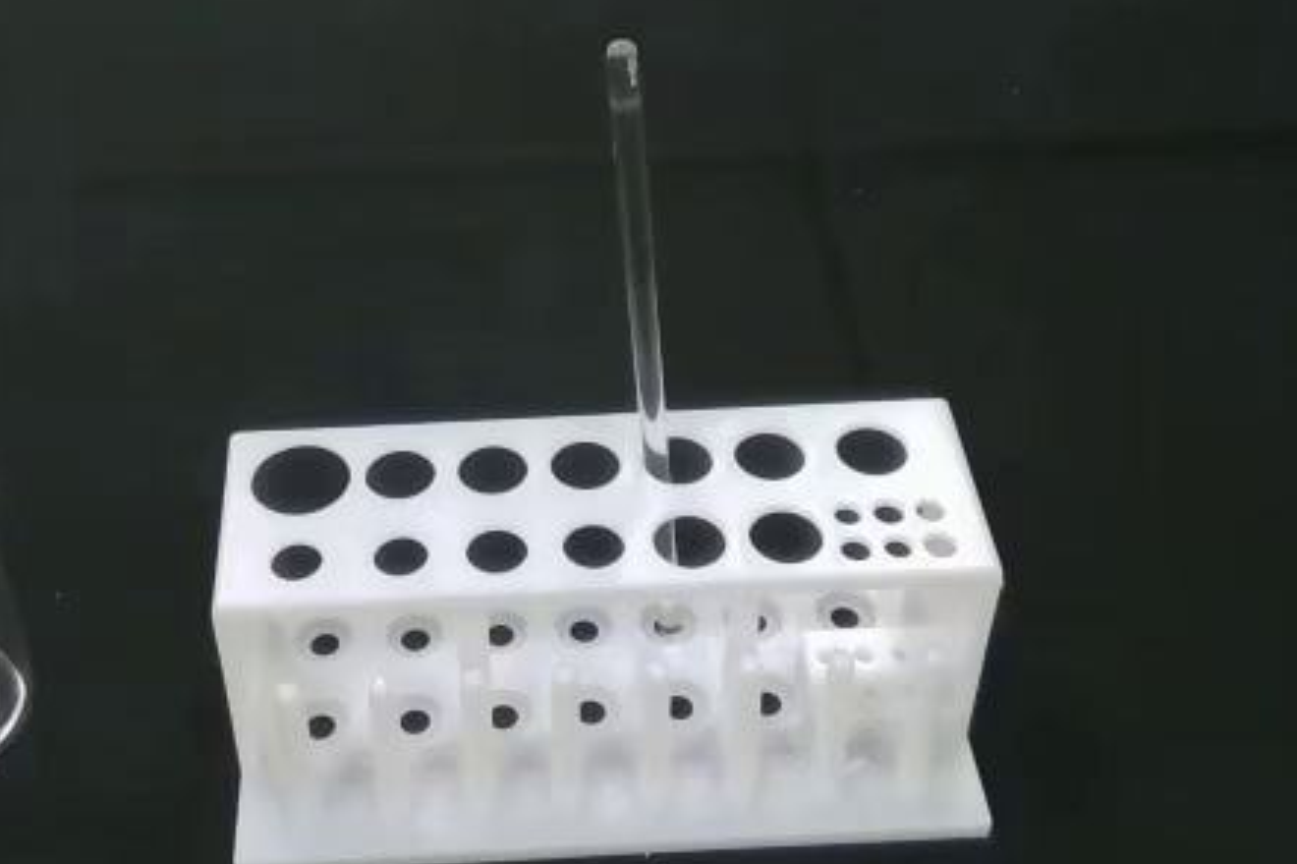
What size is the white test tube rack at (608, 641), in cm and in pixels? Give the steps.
Physical size ~ 22.8 cm
Edge pixels: (218, 656), (995, 612)
Size in pixels = sqrt((995 - 218)**2 + (656 - 612)**2) = 778 px
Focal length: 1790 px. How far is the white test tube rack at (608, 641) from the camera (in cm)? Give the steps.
Distance = focal length * physical size / size in pixels = 1790 * 22.8 / 778 = 52.5 cm
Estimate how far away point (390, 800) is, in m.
0.553
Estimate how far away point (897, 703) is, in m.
0.559
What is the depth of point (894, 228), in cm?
77.6
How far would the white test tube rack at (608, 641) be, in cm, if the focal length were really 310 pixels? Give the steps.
Distance = focal length * physical size / size in pixels = 310 * 22.8 / 778 = 9.1 cm
